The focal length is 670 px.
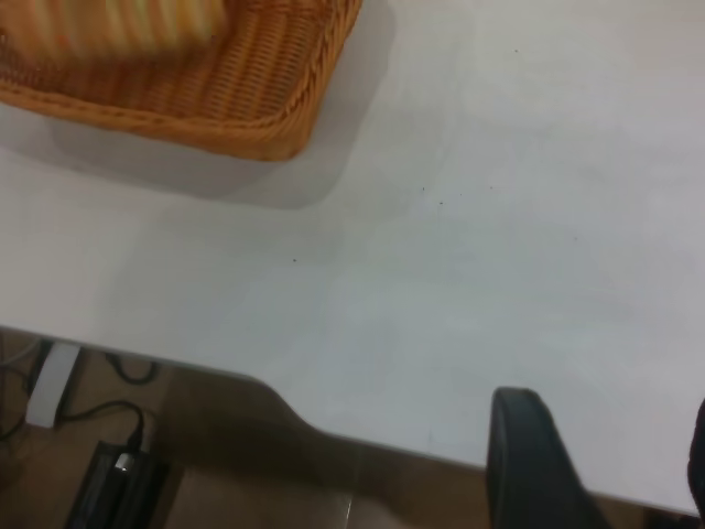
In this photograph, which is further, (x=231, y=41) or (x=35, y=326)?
(x=231, y=41)

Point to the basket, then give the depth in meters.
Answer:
[221, 105], 0.490 meters

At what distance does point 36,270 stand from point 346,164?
0.765 feet

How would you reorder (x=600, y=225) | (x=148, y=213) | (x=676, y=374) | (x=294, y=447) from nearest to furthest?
(x=676, y=374)
(x=600, y=225)
(x=148, y=213)
(x=294, y=447)

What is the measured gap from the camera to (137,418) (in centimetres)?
130.3

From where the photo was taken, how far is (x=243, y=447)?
4.115 feet

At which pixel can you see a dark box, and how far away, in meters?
(111, 475), 1.184 meters

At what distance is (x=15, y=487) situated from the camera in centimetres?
128.2

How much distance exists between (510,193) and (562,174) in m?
0.038

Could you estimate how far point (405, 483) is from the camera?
1.199 meters

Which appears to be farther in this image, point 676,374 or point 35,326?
point 35,326

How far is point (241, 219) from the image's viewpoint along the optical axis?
478 millimetres

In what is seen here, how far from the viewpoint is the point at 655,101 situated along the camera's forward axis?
1.571 feet

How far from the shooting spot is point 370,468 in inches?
47.82

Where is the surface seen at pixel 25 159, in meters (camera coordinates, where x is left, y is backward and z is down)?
(0.245, -0.516, -0.085)

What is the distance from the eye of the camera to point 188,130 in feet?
1.298

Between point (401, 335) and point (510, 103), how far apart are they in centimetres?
19.3

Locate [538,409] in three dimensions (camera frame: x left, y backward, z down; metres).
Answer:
(-0.032, -0.114, 0.024)

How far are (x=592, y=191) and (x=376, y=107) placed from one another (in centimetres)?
16.6
